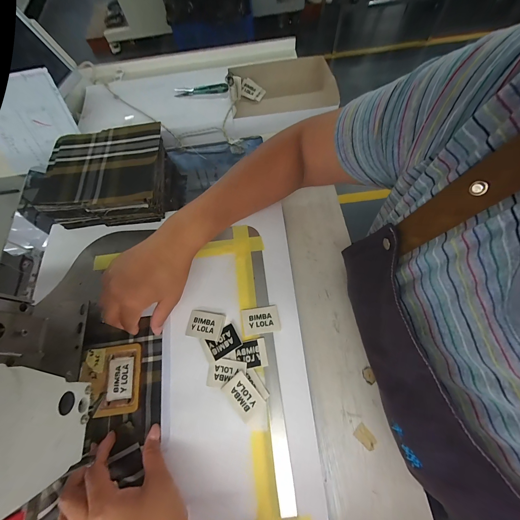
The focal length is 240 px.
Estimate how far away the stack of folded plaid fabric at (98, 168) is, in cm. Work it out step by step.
Endpoints: (31, 200), (164, 200)
Real size ≈ 22.0 cm
Apparent size = 164 − 31 = 133 px
Depth = focal length × real size ÷ apparent size = 240 × 22.0 ÷ 133 = 39.7 cm
